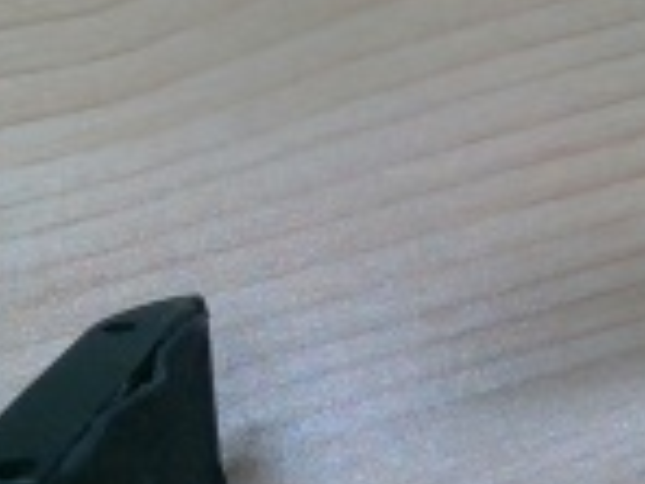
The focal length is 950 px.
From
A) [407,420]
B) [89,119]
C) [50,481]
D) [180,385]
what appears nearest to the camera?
[50,481]

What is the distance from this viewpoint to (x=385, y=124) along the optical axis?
0.433 ft

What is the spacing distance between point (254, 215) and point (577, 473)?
0.053 metres

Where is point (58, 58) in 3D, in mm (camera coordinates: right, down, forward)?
(-37, -26, 144)

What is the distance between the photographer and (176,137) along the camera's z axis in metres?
0.134

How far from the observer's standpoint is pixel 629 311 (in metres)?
0.113

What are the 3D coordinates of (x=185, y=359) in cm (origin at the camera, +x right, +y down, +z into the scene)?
(-1.2, 1.1, 8.6)

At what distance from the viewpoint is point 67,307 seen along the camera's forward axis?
0.398 feet

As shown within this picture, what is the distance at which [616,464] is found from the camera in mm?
102

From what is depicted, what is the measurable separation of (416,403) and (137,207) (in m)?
0.046

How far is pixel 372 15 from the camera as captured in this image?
0.470 ft

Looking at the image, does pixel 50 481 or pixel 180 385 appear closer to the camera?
pixel 50 481

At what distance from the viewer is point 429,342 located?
0.113 metres

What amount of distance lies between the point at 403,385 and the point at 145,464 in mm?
41

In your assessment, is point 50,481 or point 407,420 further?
point 407,420

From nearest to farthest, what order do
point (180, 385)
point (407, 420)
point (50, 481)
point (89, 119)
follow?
1. point (50, 481)
2. point (180, 385)
3. point (407, 420)
4. point (89, 119)

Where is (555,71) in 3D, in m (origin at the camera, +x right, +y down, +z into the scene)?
(0.034, -0.024, 0.134)

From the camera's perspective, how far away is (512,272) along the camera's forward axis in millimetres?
117

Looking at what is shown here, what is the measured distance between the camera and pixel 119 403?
0.245 feet

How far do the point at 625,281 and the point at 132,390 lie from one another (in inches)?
2.57

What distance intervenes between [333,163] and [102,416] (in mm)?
64

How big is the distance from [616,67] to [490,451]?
0.061 m
